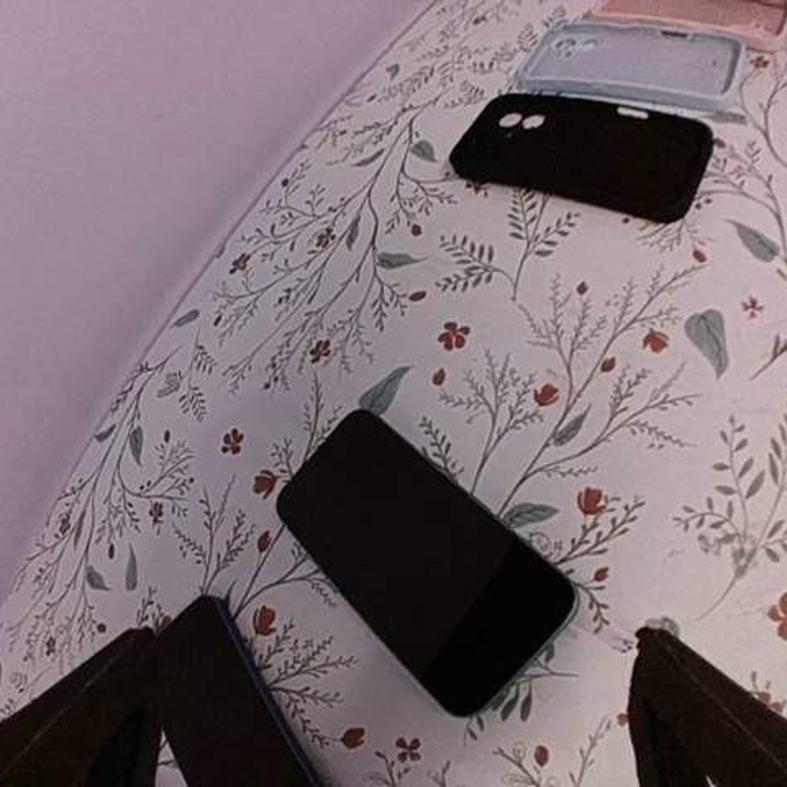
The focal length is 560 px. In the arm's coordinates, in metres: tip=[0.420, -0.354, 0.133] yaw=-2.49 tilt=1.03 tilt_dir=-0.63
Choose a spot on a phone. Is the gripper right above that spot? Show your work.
Phone: at (443, 582)
Spot straight below the gripper: (537, 666)
Error right in the image ≈ -0.036 m
Error up in the image ≈ 0.038 m
Image right, in the arm's axes = (cos(yaw), sin(yaw)) = (cos(-2.49), sin(-2.49)) = (-0.795, -0.606)
Image up, in the arm's axes = (-sin(yaw), cos(yaw)) = (0.606, -0.795)
Move = error right · image right + error up · image up = -0.036 · (-0.795, -0.606) + 0.038 · (0.606, -0.795) = (0.052, -0.008) m
Target = tip + move = (0.420, -0.354) + (0.052, -0.008) = (0.472, -0.362) m
Distance to move = √(0.052² + (-0.008)²) = 0.053 m
Lined up (within 0.02 m)? 0.053 ≥ 0.02, so no
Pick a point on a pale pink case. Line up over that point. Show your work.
Pale pink case: at (761, 23)
Spot straight below the gripper: (537, 666)
Error right in the image ≈ 0.230 m
Error up in the image ≈ 0.361 m
Image right, in the arm's axes = (cos(yaw), sin(yaw)) = (cos(-2.49), sin(-2.49)) = (-0.795, -0.606)
Image up, in the arm's axes = (-sin(yaw), cos(yaw)) = (0.606, -0.795)
Move = error right · image right + error up · image up = 0.230 · (-0.795, -0.606) + 0.361 · (0.606, -0.795) = (0.036, -0.426) m
Target = tip + move = (0.420, -0.354) + (0.036, -0.426) = (0.456, -0.780) m
Distance to move = √(0.036² + (-0.426)²) = 0.428 m
Already lined up (within 0.02 m)? 0.428 ≥ 0.02, so no
